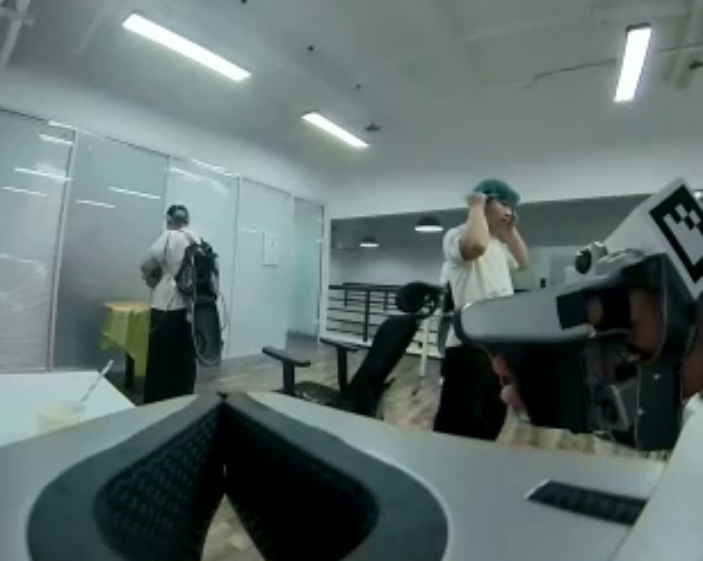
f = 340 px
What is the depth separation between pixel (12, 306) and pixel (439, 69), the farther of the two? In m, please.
It's 2.09 m farther away.

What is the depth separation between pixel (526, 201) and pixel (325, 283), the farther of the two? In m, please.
It's 1.13 m farther away.

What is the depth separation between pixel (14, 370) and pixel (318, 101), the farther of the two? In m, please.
It's 2.41 m farther away.

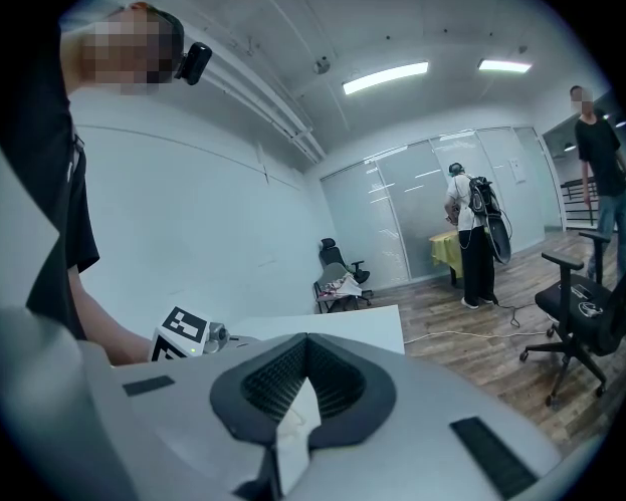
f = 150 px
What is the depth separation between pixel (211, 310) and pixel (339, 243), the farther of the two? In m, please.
It's 1.92 m farther away.

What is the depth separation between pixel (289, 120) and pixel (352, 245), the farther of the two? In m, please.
It's 1.07 m farther away.

